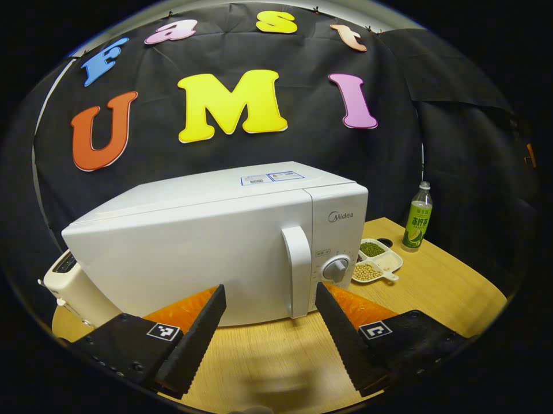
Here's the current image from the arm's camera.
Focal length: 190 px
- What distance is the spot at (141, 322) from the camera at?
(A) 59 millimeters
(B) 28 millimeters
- A
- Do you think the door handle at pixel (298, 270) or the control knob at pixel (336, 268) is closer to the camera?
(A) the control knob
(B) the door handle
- B
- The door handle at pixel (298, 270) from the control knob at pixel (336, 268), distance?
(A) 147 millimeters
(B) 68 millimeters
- B
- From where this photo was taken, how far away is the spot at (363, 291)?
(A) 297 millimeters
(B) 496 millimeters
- A
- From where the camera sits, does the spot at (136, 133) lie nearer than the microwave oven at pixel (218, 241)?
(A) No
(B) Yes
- A
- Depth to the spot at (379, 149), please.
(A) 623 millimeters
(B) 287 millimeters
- A
